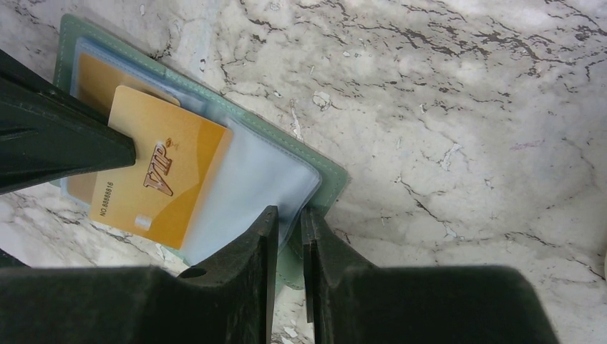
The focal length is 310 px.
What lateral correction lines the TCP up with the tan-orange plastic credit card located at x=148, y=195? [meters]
left: 0.075 meters
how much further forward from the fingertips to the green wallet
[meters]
0.079 meters
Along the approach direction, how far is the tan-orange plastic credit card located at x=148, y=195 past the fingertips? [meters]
0.014 meters
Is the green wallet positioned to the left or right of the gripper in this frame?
left
